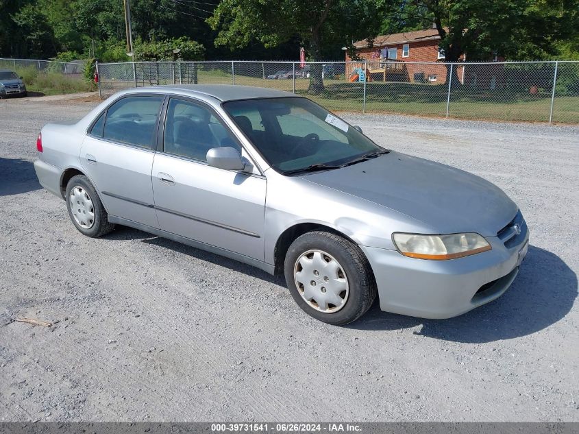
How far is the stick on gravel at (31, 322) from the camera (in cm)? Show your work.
Edge pixels: (15, 318), (52, 325)
True size ~ 27.6 cm
Apparent size = sqrt((52 - 15)**2 + (325 - 318)**2) = 38 px
Focal length ~ 540 px
Distance from the camera = focal length * true size / apparent size = 540 * 27.6 / 38 = 392.2 cm
